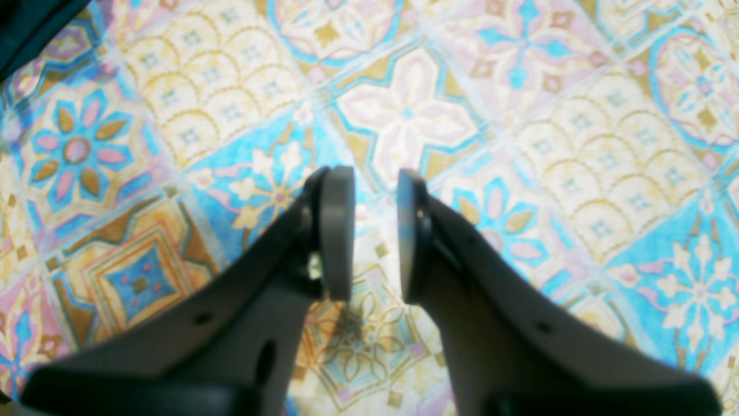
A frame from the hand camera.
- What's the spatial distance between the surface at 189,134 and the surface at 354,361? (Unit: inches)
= 6.3
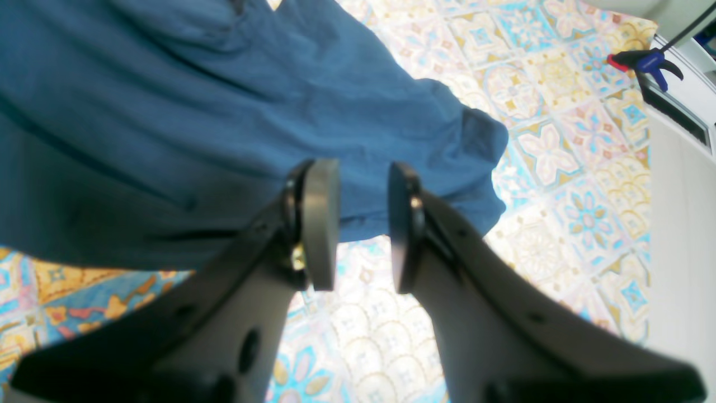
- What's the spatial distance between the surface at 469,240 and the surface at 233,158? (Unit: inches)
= 8.7
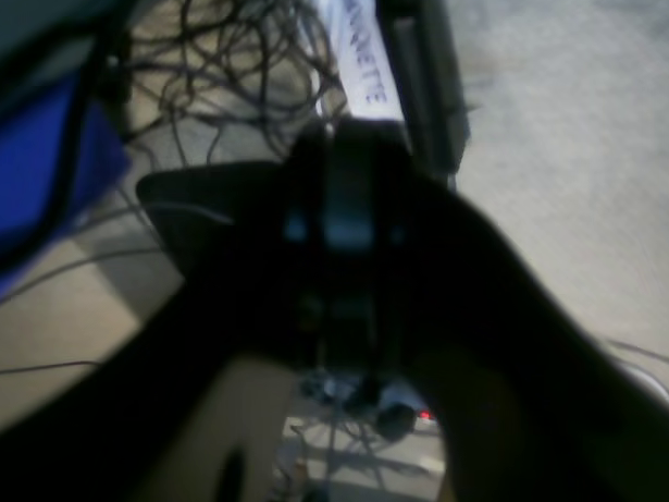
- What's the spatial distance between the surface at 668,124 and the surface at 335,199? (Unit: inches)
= 10.8
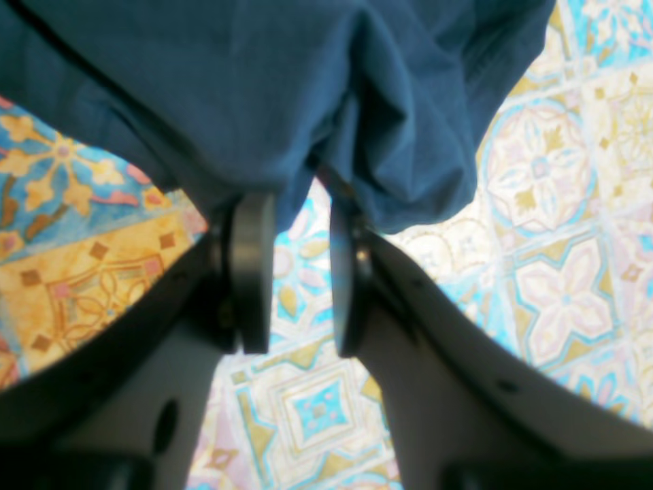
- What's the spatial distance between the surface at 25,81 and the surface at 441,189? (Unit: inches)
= 7.7
